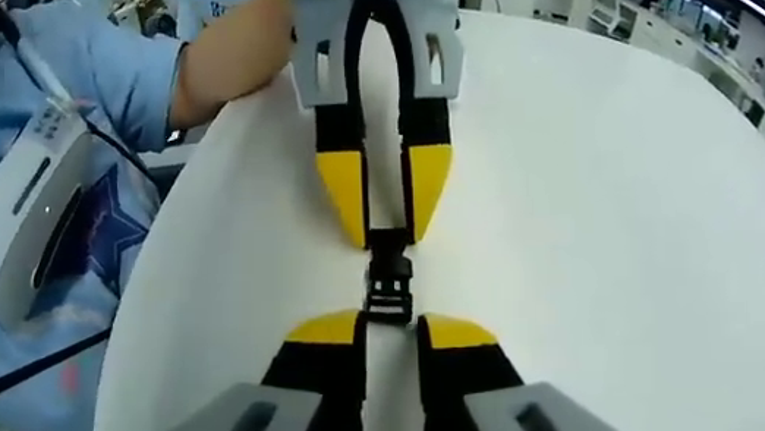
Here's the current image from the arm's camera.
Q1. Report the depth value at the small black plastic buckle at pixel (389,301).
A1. That's 13.1 cm.

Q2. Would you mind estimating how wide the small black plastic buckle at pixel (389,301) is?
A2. About 2.1 cm across.

